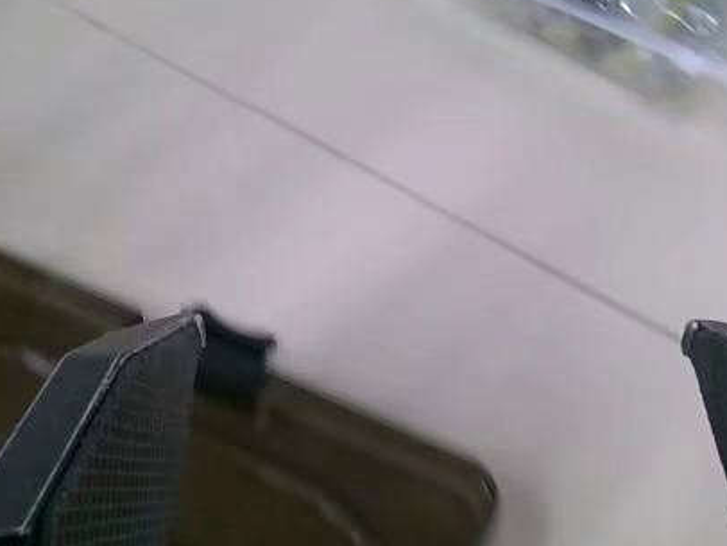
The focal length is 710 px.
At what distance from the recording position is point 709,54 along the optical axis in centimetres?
35.8

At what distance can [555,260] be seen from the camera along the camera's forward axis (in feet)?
0.897

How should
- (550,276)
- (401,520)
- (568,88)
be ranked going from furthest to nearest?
(568,88)
(550,276)
(401,520)

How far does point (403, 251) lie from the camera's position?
0.897 ft

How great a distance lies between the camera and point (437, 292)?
0.849ft

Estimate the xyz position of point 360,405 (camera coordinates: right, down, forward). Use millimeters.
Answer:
(-1, 42, 223)

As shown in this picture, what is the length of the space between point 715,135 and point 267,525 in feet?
0.892

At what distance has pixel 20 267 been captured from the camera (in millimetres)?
253

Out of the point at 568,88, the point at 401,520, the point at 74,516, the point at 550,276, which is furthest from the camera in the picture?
the point at 568,88

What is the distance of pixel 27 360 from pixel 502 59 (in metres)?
0.270

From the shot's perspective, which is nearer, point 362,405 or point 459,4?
point 362,405

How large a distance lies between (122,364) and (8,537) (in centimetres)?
2.4

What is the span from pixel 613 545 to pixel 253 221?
17.1 centimetres

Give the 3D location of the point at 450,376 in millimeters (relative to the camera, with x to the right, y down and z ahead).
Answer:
(29, 34, 232)

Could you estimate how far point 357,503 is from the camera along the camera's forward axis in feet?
0.649

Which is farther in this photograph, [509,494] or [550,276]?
[550,276]

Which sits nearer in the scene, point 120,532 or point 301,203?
point 120,532

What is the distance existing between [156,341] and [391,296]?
0.174 meters

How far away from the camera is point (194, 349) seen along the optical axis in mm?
100

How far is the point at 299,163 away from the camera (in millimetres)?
306

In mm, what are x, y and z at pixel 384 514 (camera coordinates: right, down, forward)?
(6, 68, 197)

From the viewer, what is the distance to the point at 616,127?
0.335 m
